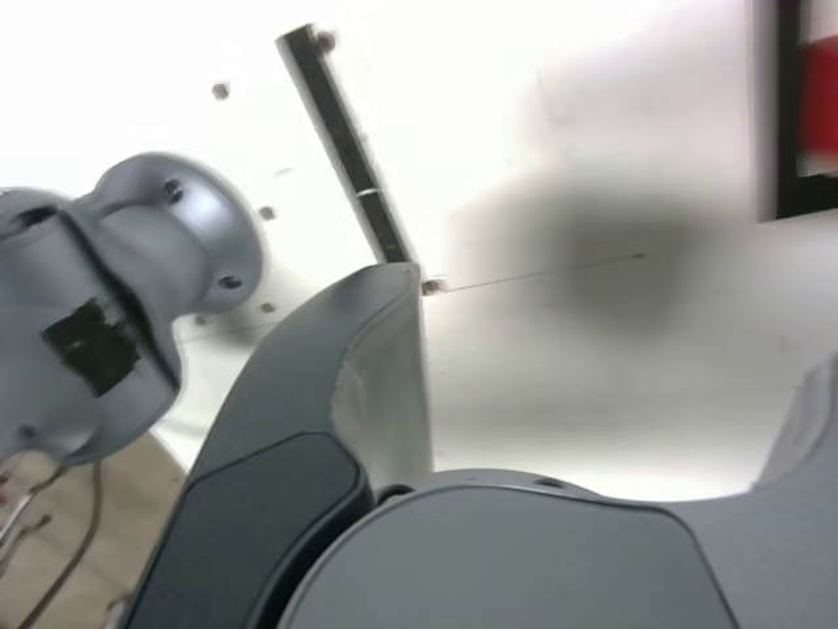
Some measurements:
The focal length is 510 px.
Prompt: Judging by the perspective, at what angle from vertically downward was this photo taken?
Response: Approx. 38 degrees

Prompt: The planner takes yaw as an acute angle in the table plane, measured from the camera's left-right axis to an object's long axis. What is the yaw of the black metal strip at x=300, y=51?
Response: Approx. 68 degrees

